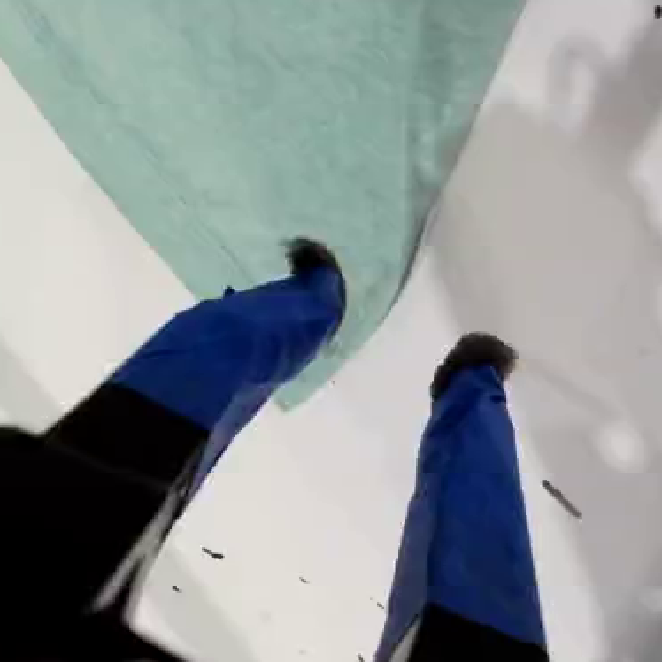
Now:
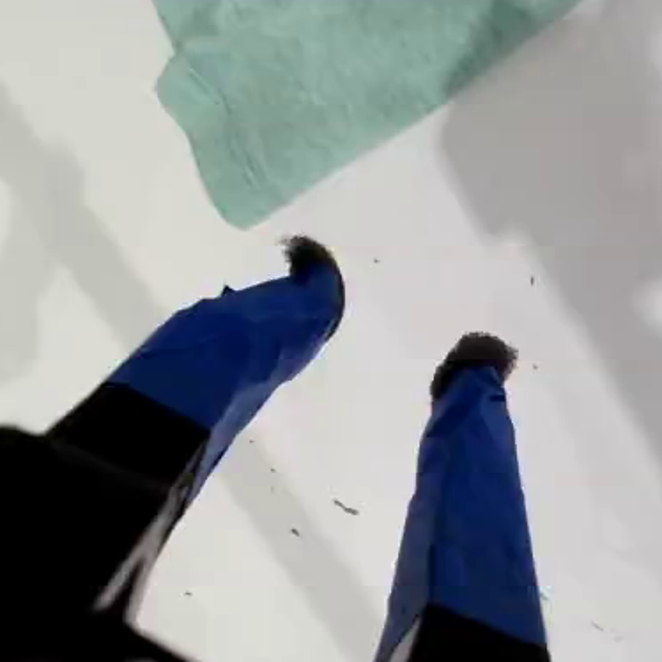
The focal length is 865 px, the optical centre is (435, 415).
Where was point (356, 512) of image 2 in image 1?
[221, 556]
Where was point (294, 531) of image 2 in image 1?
[175, 588]
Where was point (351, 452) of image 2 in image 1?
[211, 498]
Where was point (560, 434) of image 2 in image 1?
[365, 445]
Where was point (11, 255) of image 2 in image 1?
out of view
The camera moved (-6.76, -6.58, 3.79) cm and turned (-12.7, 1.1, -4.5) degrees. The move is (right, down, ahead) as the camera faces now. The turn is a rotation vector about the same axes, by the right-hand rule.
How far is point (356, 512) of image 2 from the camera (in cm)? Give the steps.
Same point in image 1: (221, 556)
Lens distortion: small
Corrected for the turn = (221, 556) rotated by (12.7, -1.1, 4.5) degrees = (202, 346)
Shift in y = 346 - 512 = -166 px
Pixels from centre = 346 - 415 = -69 px
Depth = (focal length * move down - pixels from centre * move ahead) / shift = (865 * (-6.58) - (-69) * 3.79) / (-166) = (-5691.7 - (-261.51)) / (-166) = -5430.19 / (-166) = 32.7 cm
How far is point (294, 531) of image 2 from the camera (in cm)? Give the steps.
Same point in image 1: (175, 588)
Lens distortion: small
Corrected for the turn = (175, 588) rotated by (12.7, -1.1, 4.5) degrees = (156, 373)
Shift in y = 373 - 531 = -158 px
Pixels from centre = 373 - 415 = -42 px
Depth = (focal length * move down - pixels from centre * move ahead) / shift = (865 * (-6.58) - (-42) * 3.79) / (-158) = (-5691.7 - (-159.18)) / (-158) = -5532.52 / (-158) = 35.0 cm
